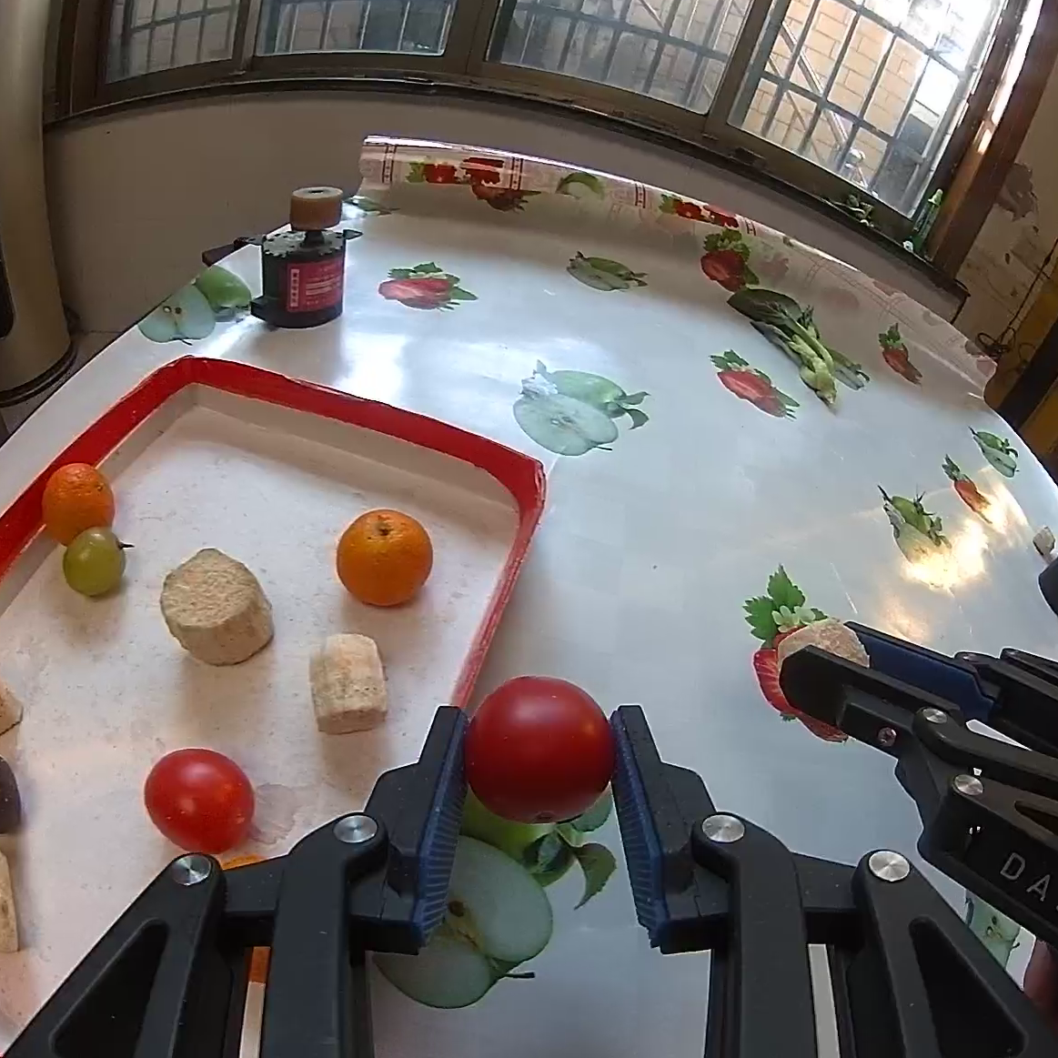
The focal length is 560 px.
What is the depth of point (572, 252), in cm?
50.5
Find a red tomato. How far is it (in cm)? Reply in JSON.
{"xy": [539, 747], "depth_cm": 10.3}
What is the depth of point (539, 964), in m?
0.14
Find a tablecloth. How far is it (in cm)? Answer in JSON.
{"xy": [701, 527], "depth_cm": 28.3}
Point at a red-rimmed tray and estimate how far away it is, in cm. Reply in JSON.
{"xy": [506, 577], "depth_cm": 20.8}
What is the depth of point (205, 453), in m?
0.23
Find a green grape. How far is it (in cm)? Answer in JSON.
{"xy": [94, 560], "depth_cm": 16.3}
